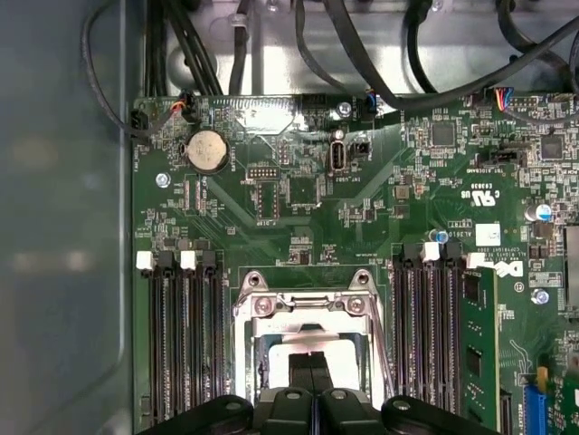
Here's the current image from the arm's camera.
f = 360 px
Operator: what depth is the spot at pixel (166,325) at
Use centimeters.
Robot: 18.2 centimeters.
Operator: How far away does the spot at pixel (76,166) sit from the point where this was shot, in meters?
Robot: 0.142 meters.
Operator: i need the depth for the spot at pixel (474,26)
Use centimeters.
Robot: 20.4 centimeters.
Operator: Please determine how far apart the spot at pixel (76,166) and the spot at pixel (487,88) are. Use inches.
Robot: 7.6 inches.
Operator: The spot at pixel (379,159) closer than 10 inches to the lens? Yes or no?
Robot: Yes.
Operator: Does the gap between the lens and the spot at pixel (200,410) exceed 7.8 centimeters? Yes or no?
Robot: Yes.
